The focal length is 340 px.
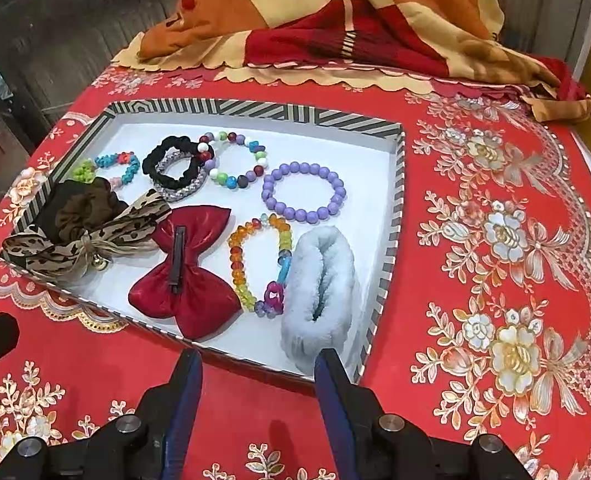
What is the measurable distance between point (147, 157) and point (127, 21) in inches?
25.04

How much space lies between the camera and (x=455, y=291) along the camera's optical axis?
236mm

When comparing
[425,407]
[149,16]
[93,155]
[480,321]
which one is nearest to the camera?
[425,407]

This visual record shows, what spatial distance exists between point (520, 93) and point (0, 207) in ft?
2.320

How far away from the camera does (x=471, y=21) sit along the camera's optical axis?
383 mm

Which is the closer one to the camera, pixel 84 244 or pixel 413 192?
pixel 84 244

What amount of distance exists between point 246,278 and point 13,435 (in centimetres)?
24.6

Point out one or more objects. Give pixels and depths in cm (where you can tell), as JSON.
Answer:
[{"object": "fluffy white scrunchie", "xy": [318, 302], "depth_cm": 18.9}, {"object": "black scrunchie", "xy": [174, 164], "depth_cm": 31.7}, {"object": "purple bead bracelet", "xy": [303, 191]}, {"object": "turquoise chunky bracelet", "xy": [111, 168]}, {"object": "tray", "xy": [227, 108], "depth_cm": 32.2}, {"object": "red bow clip", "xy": [189, 269], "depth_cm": 23.6}]

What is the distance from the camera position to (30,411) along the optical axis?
0.187 metres

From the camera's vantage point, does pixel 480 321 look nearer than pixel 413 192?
Yes

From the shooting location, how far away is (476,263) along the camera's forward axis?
24.8cm

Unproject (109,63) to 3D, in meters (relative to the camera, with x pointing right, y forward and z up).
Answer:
(-0.492, 0.749, 0.508)

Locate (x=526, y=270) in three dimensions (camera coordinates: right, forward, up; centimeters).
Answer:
(19.9, 24.2, -2.1)

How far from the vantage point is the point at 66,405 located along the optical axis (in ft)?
0.632

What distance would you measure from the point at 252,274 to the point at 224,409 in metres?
0.098

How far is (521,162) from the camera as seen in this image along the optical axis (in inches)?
12.26

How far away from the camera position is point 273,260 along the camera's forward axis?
25.2 centimetres

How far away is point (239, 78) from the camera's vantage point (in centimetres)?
40.3
